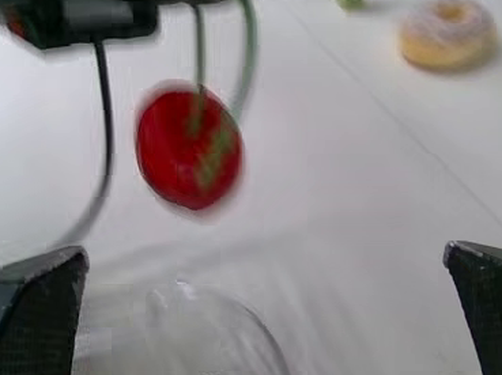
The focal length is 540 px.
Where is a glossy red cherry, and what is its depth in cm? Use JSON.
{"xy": [188, 163], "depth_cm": 12.9}
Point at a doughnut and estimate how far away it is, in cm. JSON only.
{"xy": [448, 34], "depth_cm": 44.8}
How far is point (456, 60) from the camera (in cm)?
45.2
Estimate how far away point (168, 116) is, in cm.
13.1
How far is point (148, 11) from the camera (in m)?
0.148
